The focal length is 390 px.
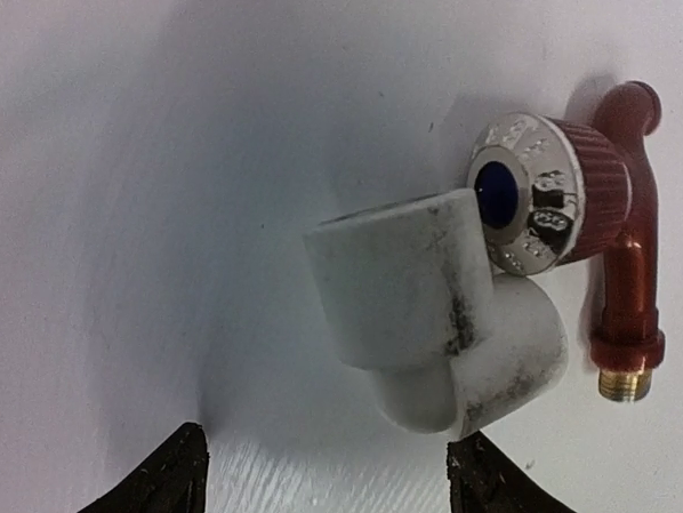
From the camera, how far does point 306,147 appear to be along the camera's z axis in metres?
0.10

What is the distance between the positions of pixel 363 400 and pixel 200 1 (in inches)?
4.75

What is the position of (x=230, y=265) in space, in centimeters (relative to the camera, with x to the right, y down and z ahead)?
(-2.8, 0.2, 9.4)

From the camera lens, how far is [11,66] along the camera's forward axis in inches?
3.09

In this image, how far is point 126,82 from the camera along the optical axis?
3.39 inches

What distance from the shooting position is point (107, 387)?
0.09m

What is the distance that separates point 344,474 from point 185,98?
114mm

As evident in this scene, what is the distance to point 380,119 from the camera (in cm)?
9.8

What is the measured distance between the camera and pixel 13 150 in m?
0.08

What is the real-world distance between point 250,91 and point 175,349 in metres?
0.07

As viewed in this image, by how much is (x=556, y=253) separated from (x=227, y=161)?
83 mm

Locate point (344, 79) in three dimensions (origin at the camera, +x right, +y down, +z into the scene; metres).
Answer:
(0.001, -0.047, 0.096)

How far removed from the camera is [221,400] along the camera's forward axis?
96 millimetres

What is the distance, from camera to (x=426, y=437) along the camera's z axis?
10.7 centimetres

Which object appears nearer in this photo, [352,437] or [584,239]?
[584,239]

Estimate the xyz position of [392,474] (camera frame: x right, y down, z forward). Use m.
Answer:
(0.016, 0.067, 0.106)

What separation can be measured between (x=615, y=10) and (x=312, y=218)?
0.15 metres

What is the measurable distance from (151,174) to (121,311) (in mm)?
37

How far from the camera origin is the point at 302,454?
0.332ft
